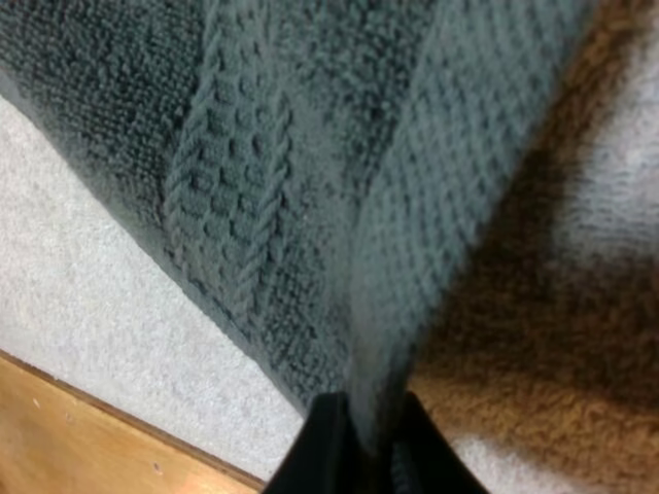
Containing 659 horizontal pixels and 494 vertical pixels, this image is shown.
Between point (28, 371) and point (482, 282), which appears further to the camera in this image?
point (28, 371)

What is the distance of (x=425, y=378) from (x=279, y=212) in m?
0.048

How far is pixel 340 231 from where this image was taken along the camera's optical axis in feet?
0.369

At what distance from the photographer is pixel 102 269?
0.210 metres

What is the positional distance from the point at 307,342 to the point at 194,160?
0.148 ft

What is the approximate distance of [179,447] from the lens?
0.752 ft

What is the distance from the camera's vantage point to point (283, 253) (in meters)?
0.127

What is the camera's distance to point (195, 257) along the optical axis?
0.142 meters

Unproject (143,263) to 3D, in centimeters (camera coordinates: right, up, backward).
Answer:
(-5.9, -0.2, -19.1)

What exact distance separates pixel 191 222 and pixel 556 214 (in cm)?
7.7

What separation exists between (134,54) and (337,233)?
6.2 centimetres

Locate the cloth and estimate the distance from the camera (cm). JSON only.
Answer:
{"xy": [258, 154], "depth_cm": 12.2}

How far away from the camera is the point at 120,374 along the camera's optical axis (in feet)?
0.774

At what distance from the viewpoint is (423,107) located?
0.093 meters

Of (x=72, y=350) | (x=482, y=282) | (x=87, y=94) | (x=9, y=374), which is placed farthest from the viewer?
(x=9, y=374)

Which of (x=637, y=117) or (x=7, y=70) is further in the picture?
(x=7, y=70)

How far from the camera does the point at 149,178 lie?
0.143 meters

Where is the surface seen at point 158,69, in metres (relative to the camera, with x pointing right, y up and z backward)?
(-0.037, 0.039, -0.132)
